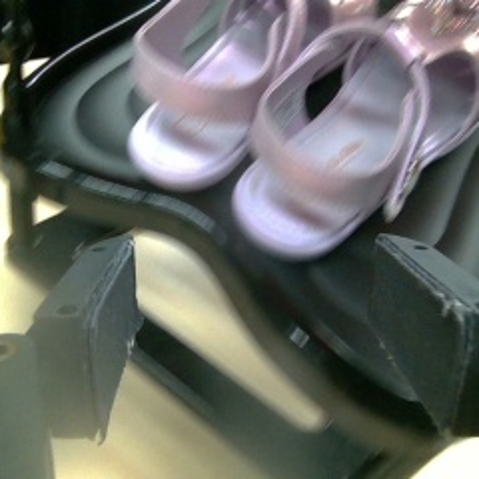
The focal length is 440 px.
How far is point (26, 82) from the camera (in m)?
0.232
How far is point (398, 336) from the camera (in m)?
0.091
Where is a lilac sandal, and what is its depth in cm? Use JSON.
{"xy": [436, 64], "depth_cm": 20.5}
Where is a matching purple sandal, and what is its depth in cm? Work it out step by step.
Pixel: (348, 144)
Edge pixels: (134, 129), (476, 129)
Apparent size = 476 − 134 = 342 px
Real size ≈ 16.5 cm
Distance = focal length × real size ÷ apparent size = 440 × 16.5 ÷ 342 = 21.2 cm
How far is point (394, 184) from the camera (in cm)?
16.0
